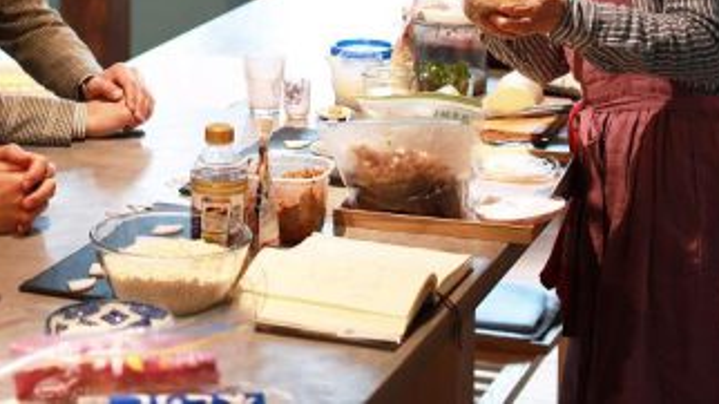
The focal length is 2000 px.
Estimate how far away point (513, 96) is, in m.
3.389
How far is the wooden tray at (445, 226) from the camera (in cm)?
267.6
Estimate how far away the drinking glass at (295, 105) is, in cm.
326.8
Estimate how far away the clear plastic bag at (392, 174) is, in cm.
269.3
